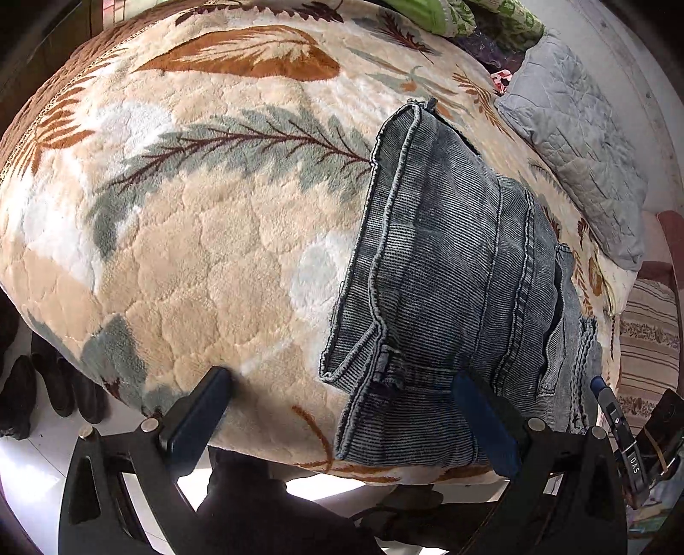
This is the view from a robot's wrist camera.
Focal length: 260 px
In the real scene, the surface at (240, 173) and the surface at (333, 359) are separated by 101mm, point to point.
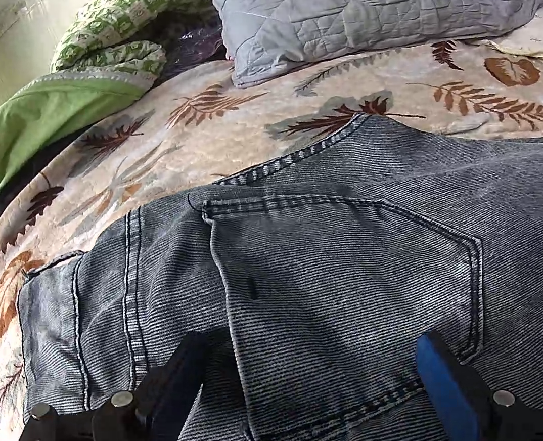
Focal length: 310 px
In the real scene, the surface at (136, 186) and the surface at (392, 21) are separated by 461mm, point to point.
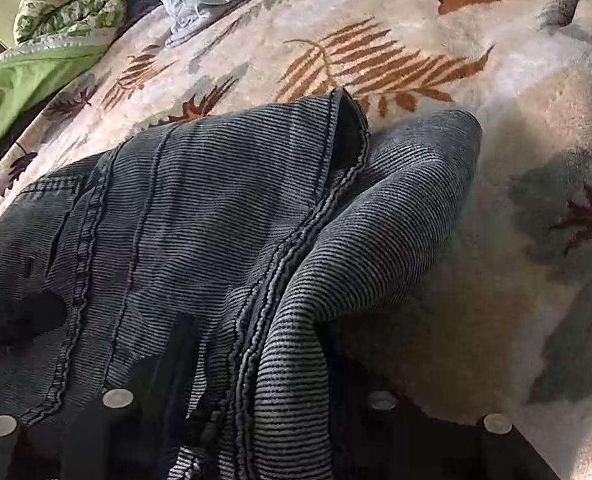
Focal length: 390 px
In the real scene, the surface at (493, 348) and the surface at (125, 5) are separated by 762mm, point to point.
